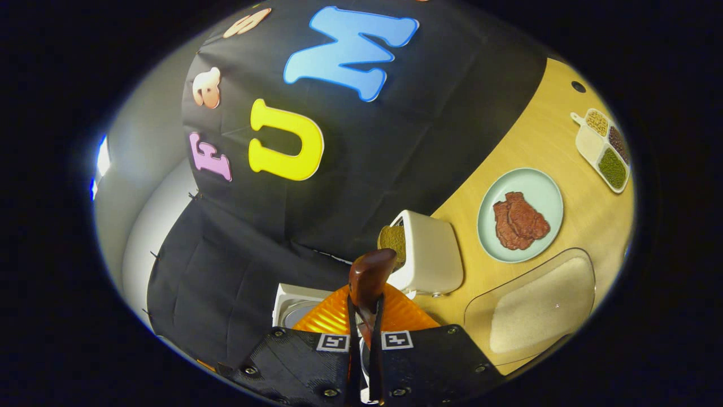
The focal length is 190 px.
Who is nearer to the camera, the spot at pixel (336, 196) or the spot at pixel (361, 303)? Tell me briefly.
=> Going with the spot at pixel (361, 303).
The spot at pixel (271, 251) nearer to the lens than the spot at pixel (386, 95)? (Y/N)
=> N
What's the depth to the spot at pixel (447, 183) (cm)? Roughly is fine. Answer in a sentence.
=> The spot at pixel (447, 183) sits about 54 cm away.
How far does the camera sit from the spot at pixel (393, 86) (cm)? Roughly is fine. Tell me briefly.
=> Estimated at 38 cm.
Depth estimate for the spot at pixel (469, 327), please. I need it in cm. Roughly is fine. Tell me briefly.
=> Close to 26 cm.
